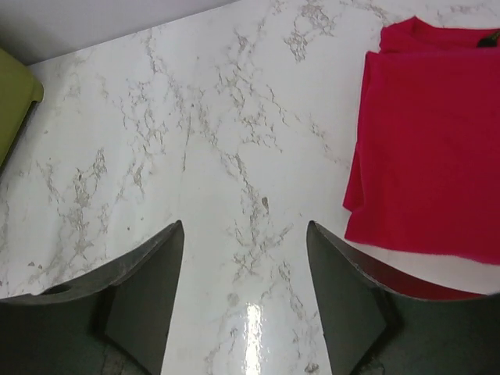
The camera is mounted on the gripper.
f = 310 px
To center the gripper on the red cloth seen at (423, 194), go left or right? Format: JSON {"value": "right"}
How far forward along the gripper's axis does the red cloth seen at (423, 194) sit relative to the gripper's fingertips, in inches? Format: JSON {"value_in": 3.1}
